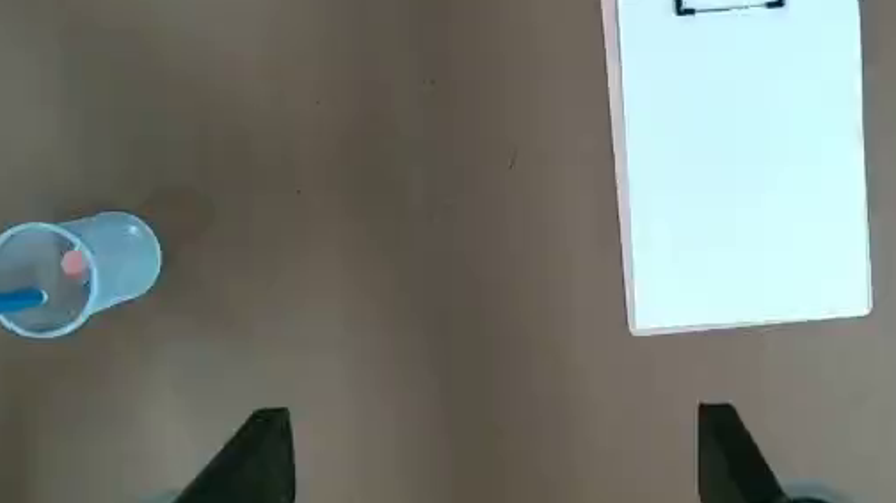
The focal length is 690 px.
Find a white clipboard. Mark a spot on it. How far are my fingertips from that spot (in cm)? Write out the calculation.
Where the fingertips would meet: pixel (501, 409), depth ≈ 15.6 cm
White clipboard: pixel (742, 153), depth ≈ 61.5 cm
Ahead = object depth - fingertip depth = 61.5 - 15.6 = 45.9 cm
Right of the fingertips ≈ 19.0 cm
Down from the fingertips ≈ -6.8 cm
Total distance = √(ahead² + right² + down²) = √(45.9² + 19.0² + (-6.8)²) = 50.1 cm
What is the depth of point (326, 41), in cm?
60.8
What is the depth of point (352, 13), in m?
0.607
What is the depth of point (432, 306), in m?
0.623
